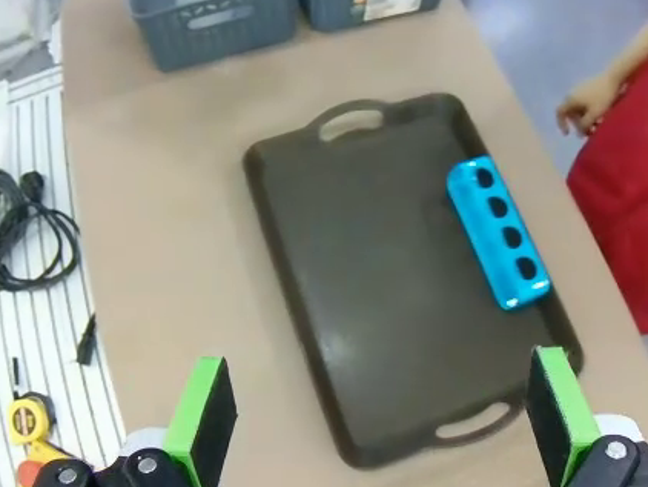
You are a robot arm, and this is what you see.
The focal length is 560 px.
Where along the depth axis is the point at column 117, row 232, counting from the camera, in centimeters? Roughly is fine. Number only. 65
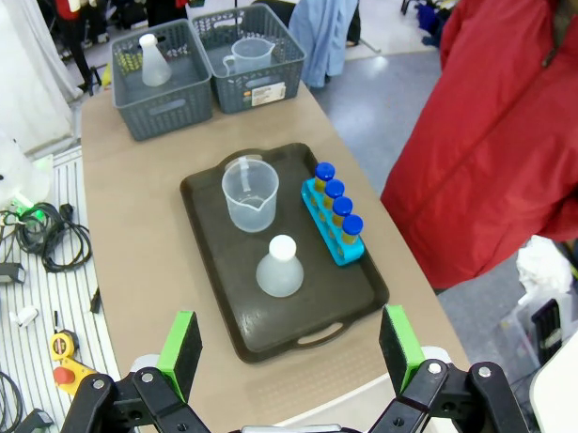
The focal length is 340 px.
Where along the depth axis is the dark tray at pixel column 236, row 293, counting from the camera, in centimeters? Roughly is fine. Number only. 59
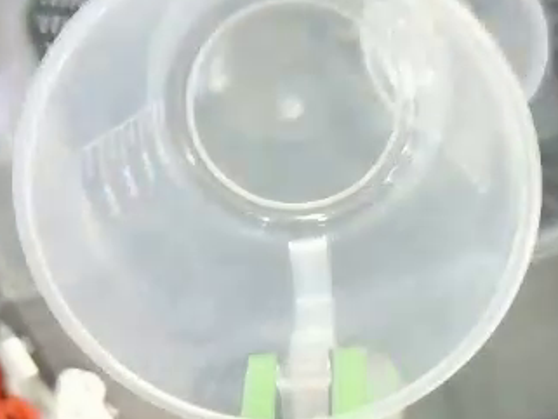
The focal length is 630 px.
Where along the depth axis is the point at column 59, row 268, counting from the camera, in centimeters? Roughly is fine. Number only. 11
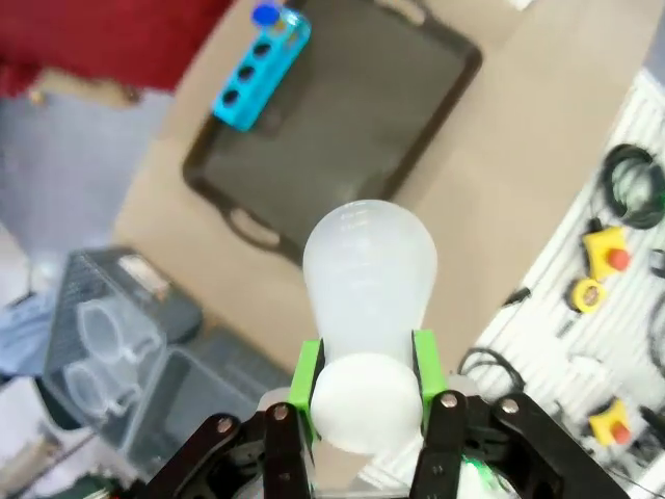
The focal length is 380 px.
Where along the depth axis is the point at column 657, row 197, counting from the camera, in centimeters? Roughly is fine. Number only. 52
